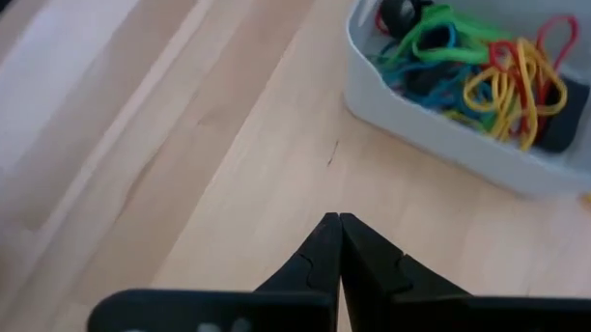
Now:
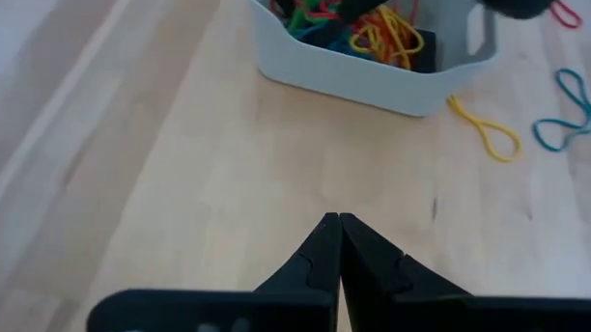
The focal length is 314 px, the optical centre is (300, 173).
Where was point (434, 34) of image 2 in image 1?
[588, 87]
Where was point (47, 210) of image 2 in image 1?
[110, 223]
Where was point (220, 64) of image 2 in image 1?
[302, 85]
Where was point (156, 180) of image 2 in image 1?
[211, 214]
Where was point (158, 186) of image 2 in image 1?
[212, 221]
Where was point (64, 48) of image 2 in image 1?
[149, 44]
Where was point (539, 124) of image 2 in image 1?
out of view
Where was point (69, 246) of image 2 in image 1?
[122, 264]
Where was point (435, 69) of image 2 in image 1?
[571, 140]
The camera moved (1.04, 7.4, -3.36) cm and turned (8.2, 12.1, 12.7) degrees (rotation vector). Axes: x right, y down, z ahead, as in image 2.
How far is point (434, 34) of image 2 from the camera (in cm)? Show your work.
In image 1: (588, 87)
Lens distortion: small
Without the rotation = (588, 87) rotated by (-8.2, -12.1, -12.7) degrees = (462, 98)
Disparity in y = 98 - 34 = 64 px
Pixels from centre = 98 - 173 = -75 px
Depth = (focal length * move down - pixels from centre * move ahead) / disparity = (314 * 7.4 - (-75) * (-3.36)) / 64 = (2323.6 - 252) / 64 = 2071.6 / 64 = 32.4 cm
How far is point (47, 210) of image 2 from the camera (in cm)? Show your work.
In image 1: (110, 223)
Lens distortion: small
Without the rotation = (110, 223) rotated by (-8.2, -12.1, -12.7) degrees = (18, 343)
Disparity in y = 343 - 210 = 133 px
Pixels from centre = 343 - 173 = 170 px
Depth = (focal length * move down - pixels from centre * move ahead) / disparity = (314 * 7.4 - 170 * (-3.36)) / 133 = (2323.6 - (-571.2)) / 133 = 2894.8 / 133 = 21.8 cm
